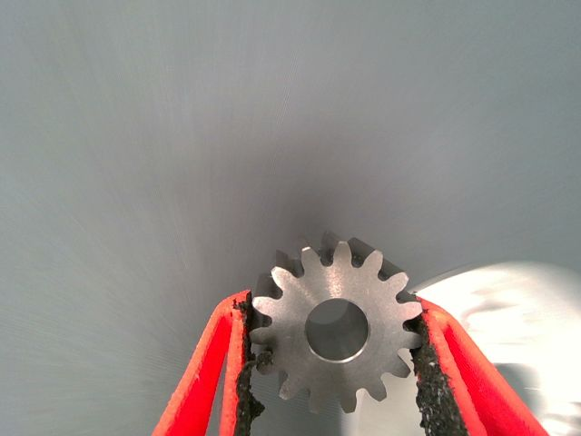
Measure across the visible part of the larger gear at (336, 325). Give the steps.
Actual size ~ 3.7 cm
Endpoints: (302, 249), (366, 389)
Size in the image = sqrt((366 - 302)**2 + (389 - 249)**2) = 154 px
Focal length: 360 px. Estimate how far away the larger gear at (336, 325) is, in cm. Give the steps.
Depth = focal length * actual size / size in the image = 360 * 3.7 / 154 = 8.6 cm
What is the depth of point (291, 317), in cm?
8.2
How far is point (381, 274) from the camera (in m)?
0.084
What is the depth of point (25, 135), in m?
0.151
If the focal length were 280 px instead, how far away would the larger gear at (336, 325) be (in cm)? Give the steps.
Depth = focal length * actual size / size in the image = 280 * 3.7 / 154 = 6.7 cm
